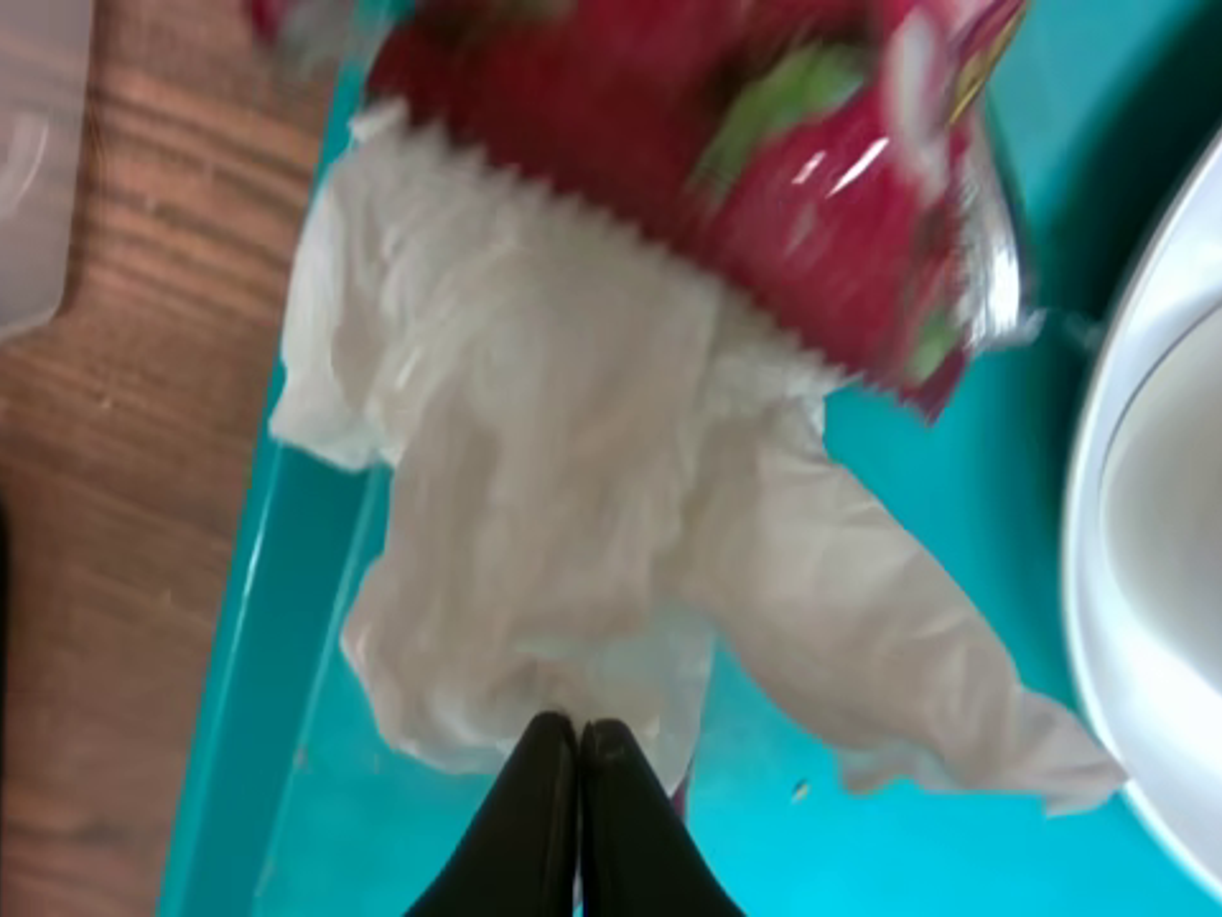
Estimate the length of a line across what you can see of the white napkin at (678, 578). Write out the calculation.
Real span ≈ 12.1 cm
Edge pixels: (287, 366), (1095, 804)
Span in the image = √((1095 − 287)² + (804 − 366)²) = 919 px
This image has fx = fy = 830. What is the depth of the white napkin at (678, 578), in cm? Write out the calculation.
Distance = focal length × real span / span in the image = 830 × 12.1 / 919 = 10.9 cm
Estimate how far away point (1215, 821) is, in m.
0.133
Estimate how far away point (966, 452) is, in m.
0.132
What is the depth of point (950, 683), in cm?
10.0
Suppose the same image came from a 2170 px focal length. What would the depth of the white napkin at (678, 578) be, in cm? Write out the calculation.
Distance = focal length × real span / span in the image = 2170 × 12.1 / 919 = 28.6 cm
